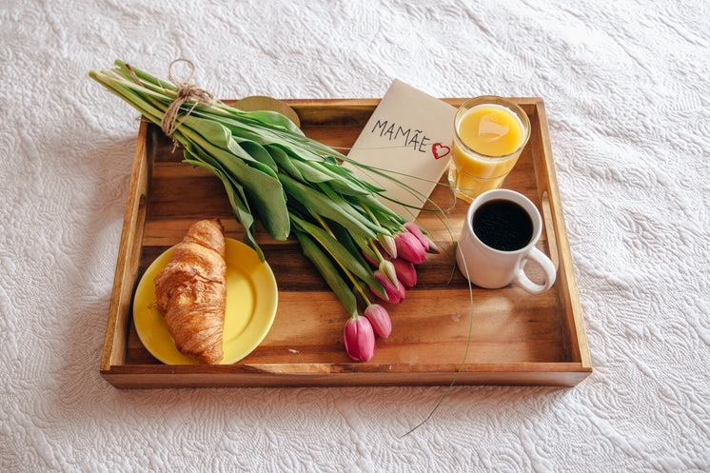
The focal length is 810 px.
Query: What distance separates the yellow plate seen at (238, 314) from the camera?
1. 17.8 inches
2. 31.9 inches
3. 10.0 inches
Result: 2
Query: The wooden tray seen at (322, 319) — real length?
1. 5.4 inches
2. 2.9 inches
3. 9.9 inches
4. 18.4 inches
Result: 4
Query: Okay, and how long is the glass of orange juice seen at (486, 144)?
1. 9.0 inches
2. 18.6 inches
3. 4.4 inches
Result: 3
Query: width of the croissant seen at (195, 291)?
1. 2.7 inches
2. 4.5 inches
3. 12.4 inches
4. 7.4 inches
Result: 1
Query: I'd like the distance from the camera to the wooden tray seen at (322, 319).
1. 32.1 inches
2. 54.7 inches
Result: 1
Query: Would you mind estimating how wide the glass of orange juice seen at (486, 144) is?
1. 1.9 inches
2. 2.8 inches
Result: 2
